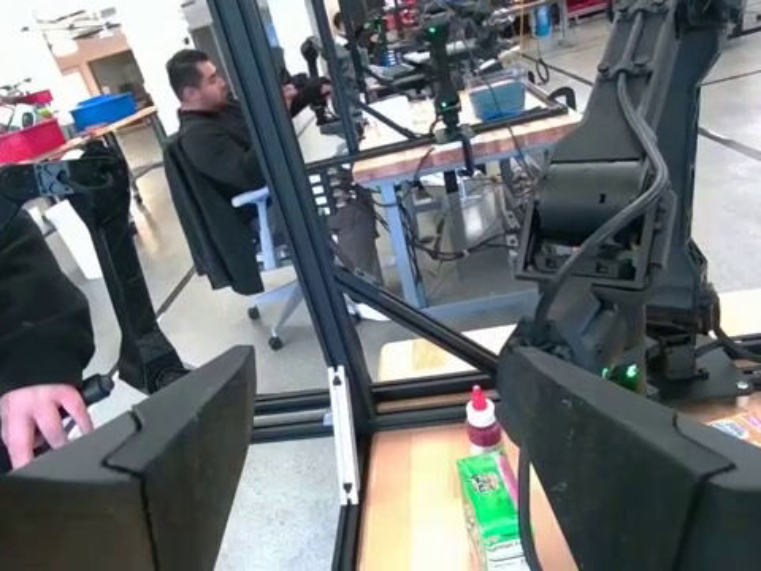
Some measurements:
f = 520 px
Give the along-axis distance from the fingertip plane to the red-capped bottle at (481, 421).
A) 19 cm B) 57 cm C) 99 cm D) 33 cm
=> D) 33 cm
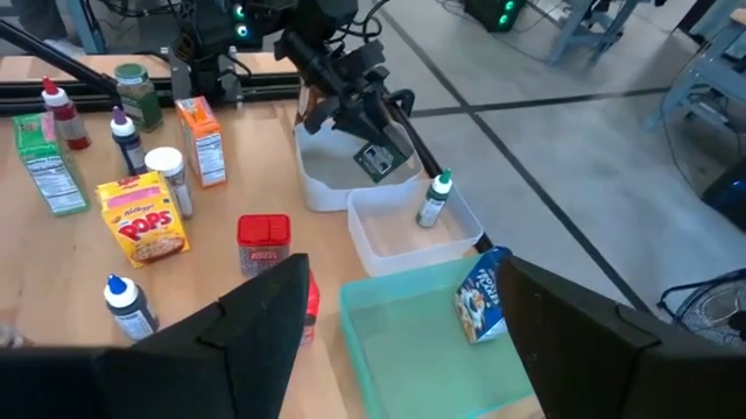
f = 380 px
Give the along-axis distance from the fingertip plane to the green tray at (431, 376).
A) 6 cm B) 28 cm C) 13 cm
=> B) 28 cm
